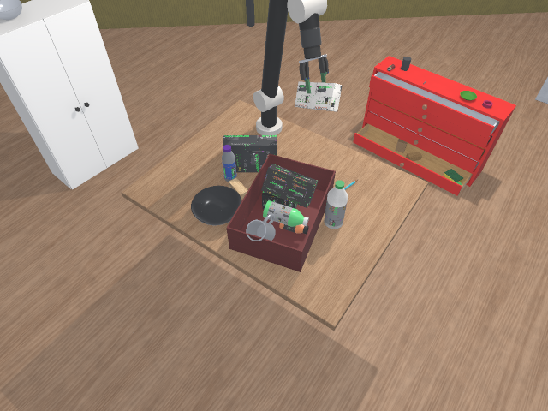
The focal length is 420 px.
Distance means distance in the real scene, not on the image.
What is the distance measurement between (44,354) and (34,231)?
798mm

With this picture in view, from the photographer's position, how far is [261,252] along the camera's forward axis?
4.522ft

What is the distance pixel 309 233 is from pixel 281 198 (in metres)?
0.208

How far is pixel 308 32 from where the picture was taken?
4.417ft

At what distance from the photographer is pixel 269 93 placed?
167.7 centimetres

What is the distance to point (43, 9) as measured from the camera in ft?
6.863

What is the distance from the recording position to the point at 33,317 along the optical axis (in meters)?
2.098

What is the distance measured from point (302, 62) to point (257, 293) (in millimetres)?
1242

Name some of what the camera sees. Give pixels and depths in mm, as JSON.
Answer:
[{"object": "block", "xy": [238, 187], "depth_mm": 1593}, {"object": "box", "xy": [289, 185], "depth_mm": 1428}, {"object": "bottle", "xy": [229, 163], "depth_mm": 1575}]

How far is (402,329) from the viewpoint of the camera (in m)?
2.049

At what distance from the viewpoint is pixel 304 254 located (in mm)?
1351

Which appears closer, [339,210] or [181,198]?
[339,210]

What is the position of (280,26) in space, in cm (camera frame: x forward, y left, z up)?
(142.8, -2.2, 61.6)

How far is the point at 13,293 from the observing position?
218.6cm

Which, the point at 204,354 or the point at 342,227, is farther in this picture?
the point at 204,354

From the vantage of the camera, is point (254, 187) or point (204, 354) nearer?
point (254, 187)

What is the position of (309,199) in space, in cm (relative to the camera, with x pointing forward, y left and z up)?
(142.5, -12.2, 1.9)

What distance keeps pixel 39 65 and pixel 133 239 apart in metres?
1.028
